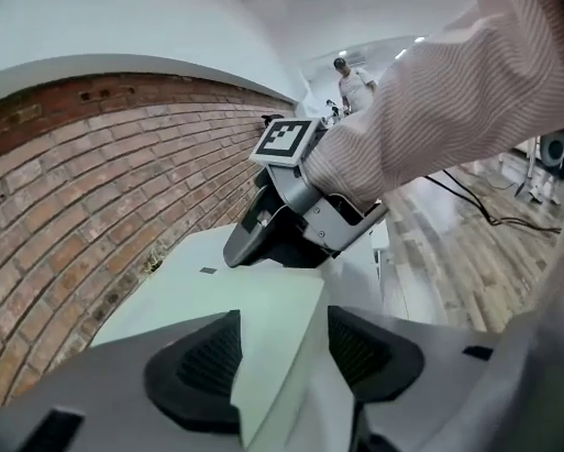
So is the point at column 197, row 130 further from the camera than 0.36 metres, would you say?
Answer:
yes
